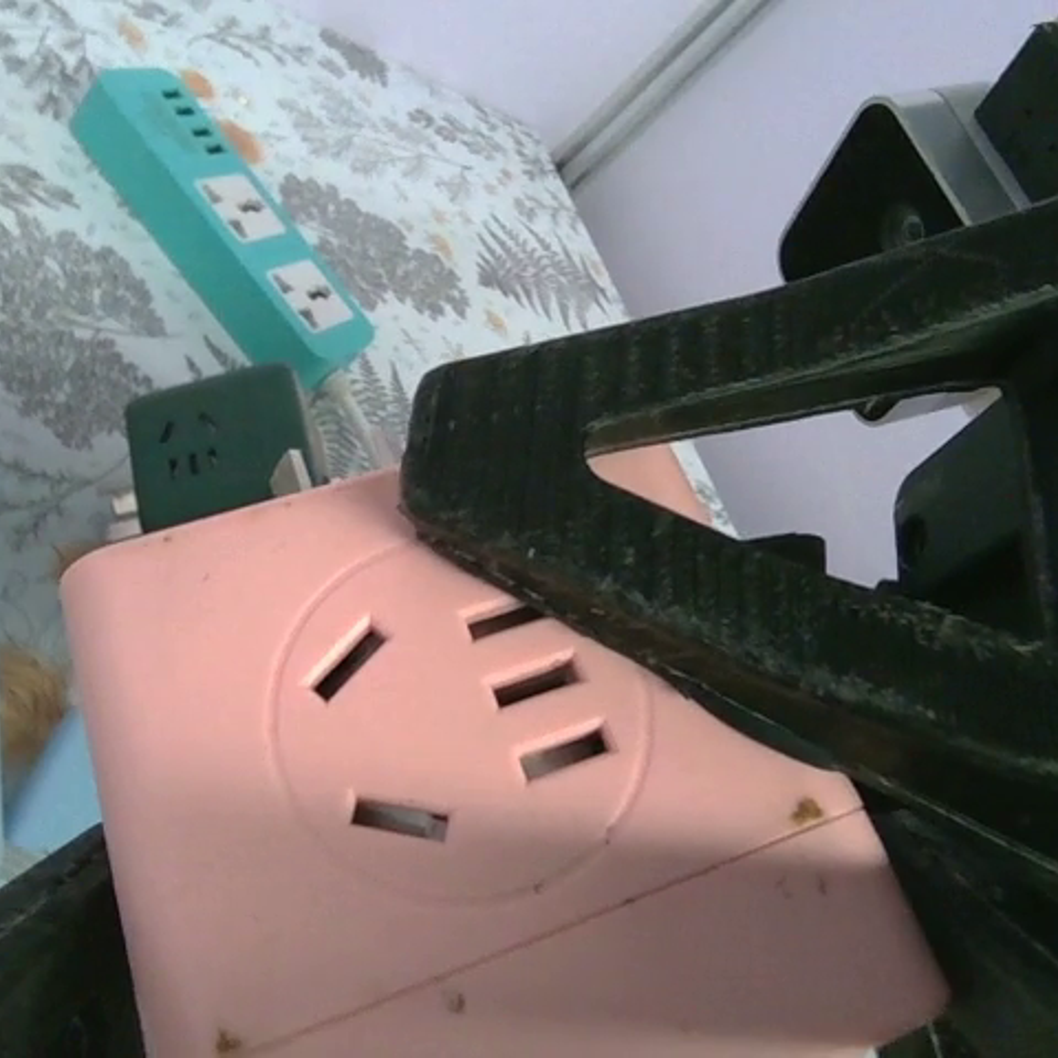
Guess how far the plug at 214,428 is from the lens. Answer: 12.1 in
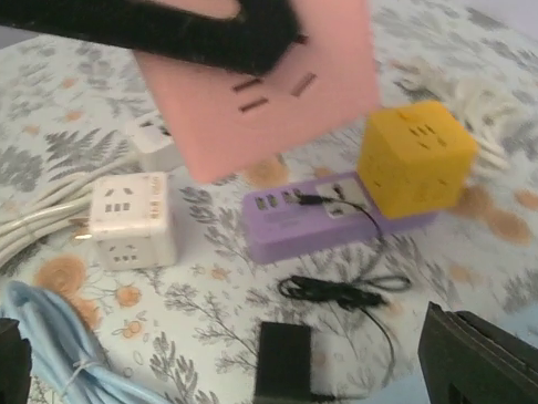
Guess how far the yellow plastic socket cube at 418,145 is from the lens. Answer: 12.7 in
